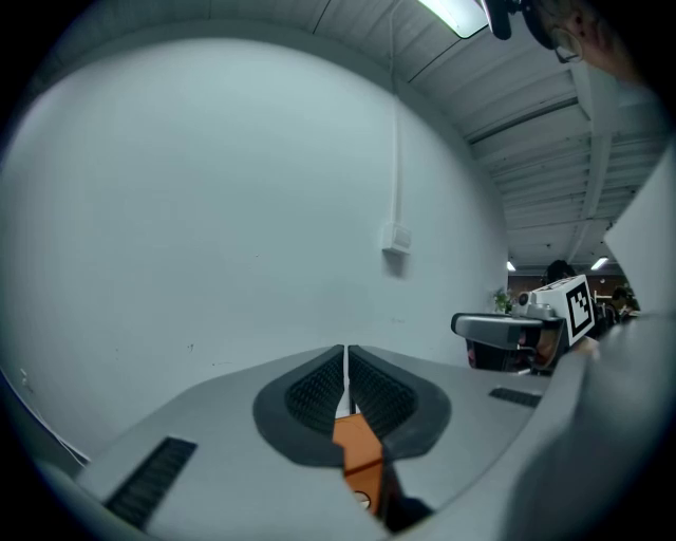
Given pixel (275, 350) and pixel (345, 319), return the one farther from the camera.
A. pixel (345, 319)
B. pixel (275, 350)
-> A.
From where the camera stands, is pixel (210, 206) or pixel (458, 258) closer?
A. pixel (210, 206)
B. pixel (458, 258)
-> A.
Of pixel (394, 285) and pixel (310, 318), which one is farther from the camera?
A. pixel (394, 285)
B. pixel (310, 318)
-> A.
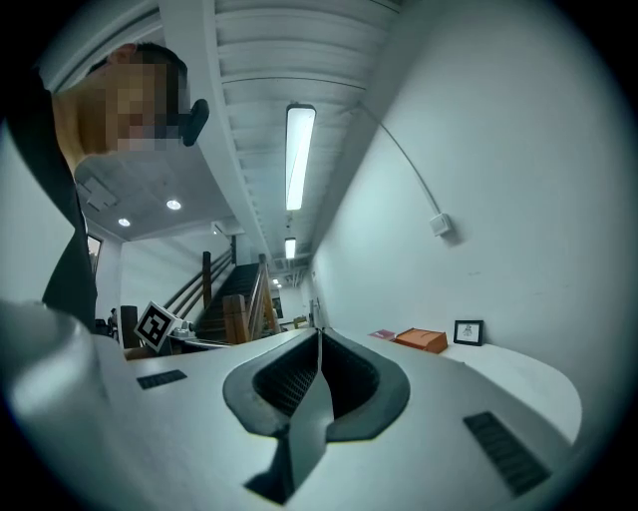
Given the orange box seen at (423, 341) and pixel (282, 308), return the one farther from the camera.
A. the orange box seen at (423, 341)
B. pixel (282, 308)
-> B.
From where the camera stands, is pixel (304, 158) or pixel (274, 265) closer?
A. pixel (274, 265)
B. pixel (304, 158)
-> B.
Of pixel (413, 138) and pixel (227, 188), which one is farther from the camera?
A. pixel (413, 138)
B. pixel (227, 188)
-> B.
